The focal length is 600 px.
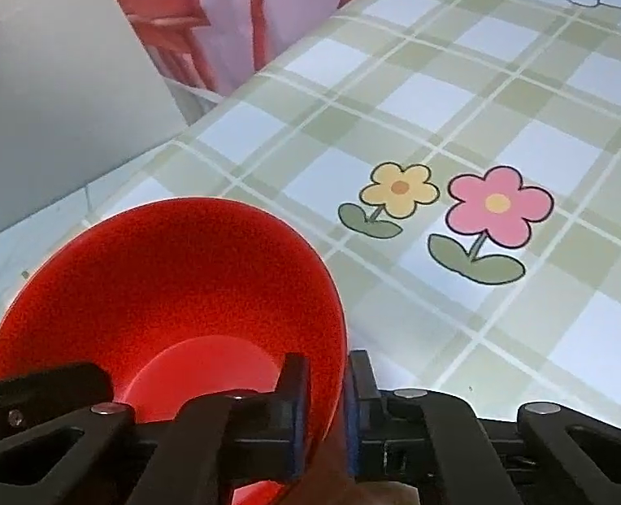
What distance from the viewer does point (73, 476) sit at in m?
0.069

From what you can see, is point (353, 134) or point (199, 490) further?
point (353, 134)

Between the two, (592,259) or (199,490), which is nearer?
(199,490)

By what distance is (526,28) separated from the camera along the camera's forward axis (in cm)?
30.0

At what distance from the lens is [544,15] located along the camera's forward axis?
30.4 centimetres

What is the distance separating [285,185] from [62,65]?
35.48 inches

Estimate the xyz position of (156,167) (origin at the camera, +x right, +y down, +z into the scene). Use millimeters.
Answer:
(-79, -43, 302)

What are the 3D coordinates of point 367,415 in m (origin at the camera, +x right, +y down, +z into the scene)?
(0.010, 0.028, 0.102)

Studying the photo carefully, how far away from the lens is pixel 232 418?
0.094 meters

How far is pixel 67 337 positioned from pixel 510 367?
0.486ft

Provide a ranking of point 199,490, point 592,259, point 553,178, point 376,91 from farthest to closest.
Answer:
1. point 376,91
2. point 553,178
3. point 592,259
4. point 199,490

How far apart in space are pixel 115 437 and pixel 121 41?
1052 millimetres

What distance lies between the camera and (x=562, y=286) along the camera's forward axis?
211 millimetres

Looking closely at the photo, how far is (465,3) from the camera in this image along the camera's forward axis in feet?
1.076

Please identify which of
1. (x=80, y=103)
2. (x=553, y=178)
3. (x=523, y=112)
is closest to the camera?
(x=553, y=178)

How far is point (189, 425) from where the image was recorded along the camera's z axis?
0.288ft

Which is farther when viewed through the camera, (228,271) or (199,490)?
(228,271)

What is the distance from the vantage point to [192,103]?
1043 millimetres

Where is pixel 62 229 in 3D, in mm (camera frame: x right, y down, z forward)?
(-490, -41, 1137)

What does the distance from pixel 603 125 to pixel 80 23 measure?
0.951 meters

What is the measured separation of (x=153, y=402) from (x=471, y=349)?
0.111 metres

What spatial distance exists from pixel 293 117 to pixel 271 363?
5.91 inches

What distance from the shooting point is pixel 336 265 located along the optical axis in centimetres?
24.3
